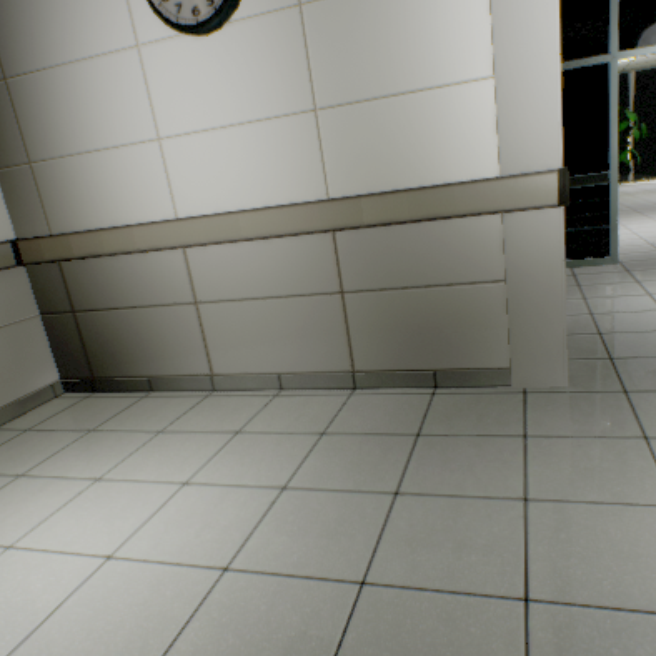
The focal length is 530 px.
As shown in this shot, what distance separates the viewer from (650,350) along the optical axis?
314 centimetres

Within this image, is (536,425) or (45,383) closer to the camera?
(536,425)

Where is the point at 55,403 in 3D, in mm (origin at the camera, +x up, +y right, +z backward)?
(-545, -1920, -3903)

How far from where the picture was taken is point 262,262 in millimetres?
3259

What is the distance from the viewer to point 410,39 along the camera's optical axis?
8.64 ft

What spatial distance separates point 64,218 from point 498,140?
9.16 feet

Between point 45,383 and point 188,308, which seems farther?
point 45,383

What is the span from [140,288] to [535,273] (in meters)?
2.48

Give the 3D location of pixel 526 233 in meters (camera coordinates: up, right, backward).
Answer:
(0.48, 1.03, -2.68)

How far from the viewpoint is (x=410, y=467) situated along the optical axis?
231 cm

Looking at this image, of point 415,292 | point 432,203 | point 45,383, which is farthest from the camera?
point 45,383

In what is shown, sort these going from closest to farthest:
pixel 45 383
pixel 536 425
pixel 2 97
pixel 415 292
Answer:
pixel 536 425
pixel 415 292
pixel 2 97
pixel 45 383

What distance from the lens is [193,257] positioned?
3.41 metres

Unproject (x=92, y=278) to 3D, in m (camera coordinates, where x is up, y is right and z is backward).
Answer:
(0.33, -1.58, -3.72)

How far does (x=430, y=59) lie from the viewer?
8.62 feet

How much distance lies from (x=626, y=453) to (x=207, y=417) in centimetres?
224

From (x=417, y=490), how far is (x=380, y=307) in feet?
4.06

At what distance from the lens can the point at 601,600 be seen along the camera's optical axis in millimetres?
1454

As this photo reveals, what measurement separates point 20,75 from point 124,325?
164cm

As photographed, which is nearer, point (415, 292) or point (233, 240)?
point (415, 292)

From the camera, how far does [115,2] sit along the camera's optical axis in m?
3.09

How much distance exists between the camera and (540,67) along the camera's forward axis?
2.45 m

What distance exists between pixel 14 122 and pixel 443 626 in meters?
3.79
